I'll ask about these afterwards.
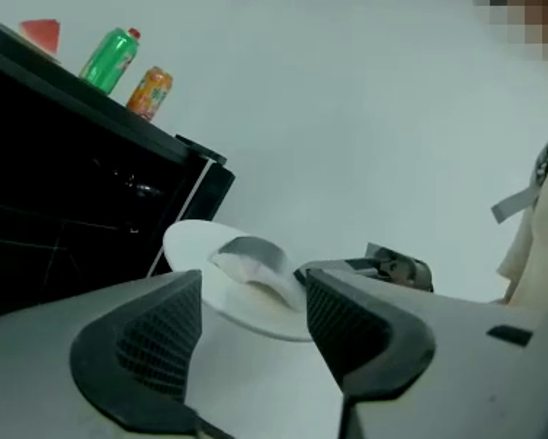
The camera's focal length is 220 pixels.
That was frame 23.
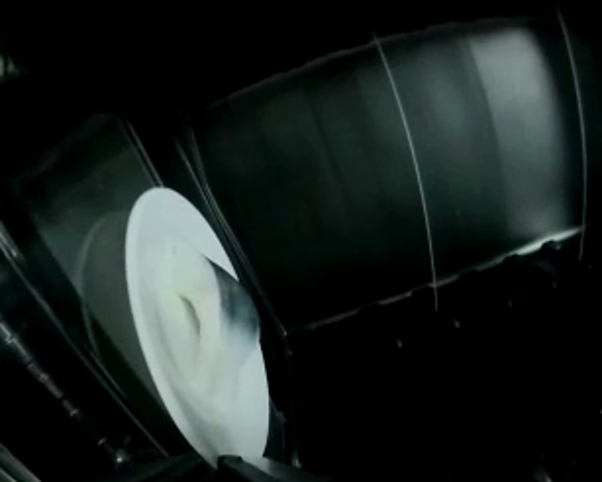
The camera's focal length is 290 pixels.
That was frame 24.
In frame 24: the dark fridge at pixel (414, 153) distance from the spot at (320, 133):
0.093 metres.
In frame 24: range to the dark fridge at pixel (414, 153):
0.305 metres.
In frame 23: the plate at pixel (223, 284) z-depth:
0.149 metres.
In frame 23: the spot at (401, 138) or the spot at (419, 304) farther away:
The spot at (401, 138).
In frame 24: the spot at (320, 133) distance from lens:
0.295 metres.
